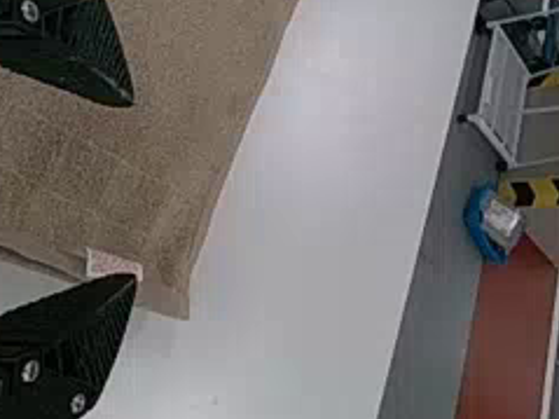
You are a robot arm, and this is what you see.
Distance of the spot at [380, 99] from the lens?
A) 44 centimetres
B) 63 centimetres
A) 44 centimetres
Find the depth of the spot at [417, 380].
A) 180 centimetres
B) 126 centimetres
A) 180 centimetres
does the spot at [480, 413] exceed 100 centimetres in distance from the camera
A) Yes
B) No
A) Yes
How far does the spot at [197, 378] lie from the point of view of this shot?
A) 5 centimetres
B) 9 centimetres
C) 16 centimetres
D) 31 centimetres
D) 31 centimetres
